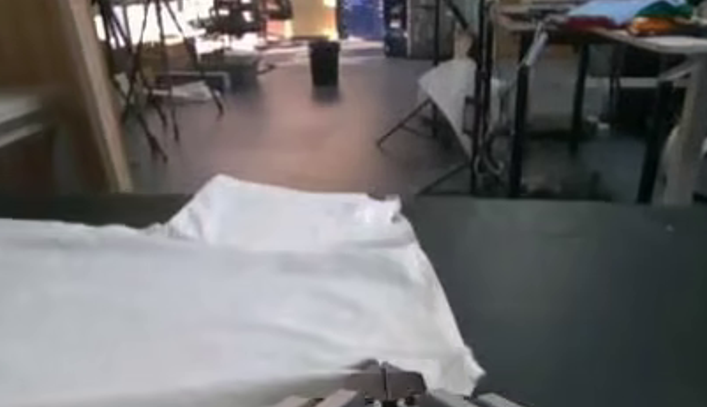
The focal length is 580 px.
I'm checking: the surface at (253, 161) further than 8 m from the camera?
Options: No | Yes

No

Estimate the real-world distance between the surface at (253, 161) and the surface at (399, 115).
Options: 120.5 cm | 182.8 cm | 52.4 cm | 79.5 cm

120.5 cm

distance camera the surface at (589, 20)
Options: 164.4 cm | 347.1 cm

164.4 cm

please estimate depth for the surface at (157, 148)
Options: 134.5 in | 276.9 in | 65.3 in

134.5 in

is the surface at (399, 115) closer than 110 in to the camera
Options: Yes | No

No

